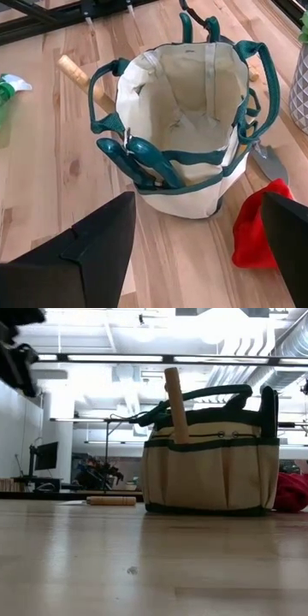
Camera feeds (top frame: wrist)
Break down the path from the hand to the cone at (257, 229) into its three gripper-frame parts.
right by 71 mm; down by 117 mm; forward by 143 mm

